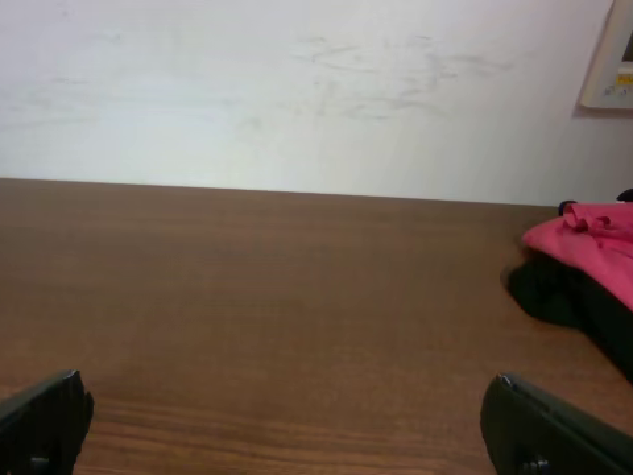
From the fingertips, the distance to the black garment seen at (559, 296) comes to 399 millimetres.
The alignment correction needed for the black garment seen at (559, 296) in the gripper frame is 256 millimetres right and 145 millimetres down.
